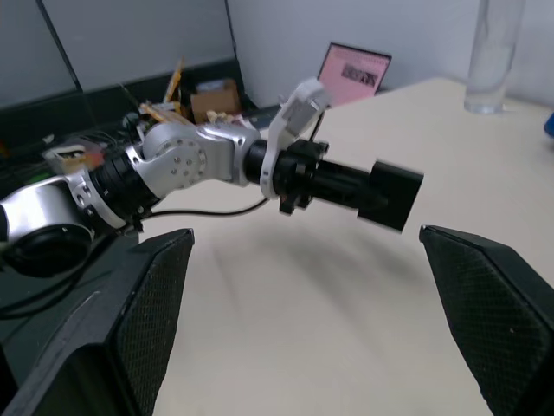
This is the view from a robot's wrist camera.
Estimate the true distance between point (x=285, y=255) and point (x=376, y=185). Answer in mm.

About 160 millimeters

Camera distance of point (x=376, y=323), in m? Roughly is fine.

About 0.32 meters

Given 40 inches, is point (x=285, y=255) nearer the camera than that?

Yes

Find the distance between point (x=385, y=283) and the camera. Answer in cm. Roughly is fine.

About 35 centimeters

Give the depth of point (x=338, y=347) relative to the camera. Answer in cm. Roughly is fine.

About 30 centimeters

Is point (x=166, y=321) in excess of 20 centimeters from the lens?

No

